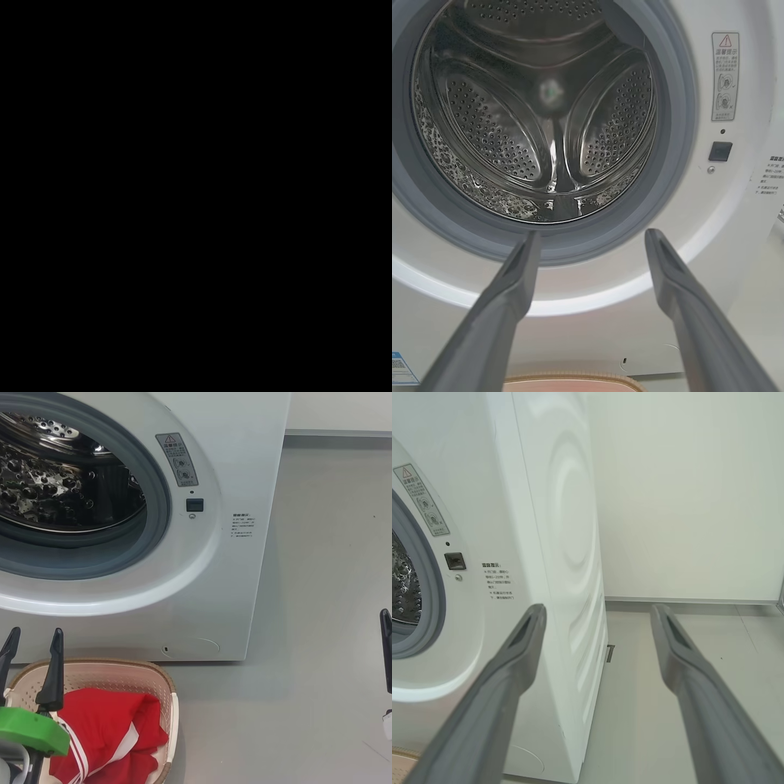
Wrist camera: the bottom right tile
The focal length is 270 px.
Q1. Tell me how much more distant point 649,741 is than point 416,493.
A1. 11.3 in

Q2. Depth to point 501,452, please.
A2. 10.2 in

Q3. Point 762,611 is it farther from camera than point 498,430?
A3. yes

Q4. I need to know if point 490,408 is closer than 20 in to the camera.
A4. yes

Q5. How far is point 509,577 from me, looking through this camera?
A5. 12.0 in

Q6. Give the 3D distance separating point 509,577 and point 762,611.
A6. 41.4 in

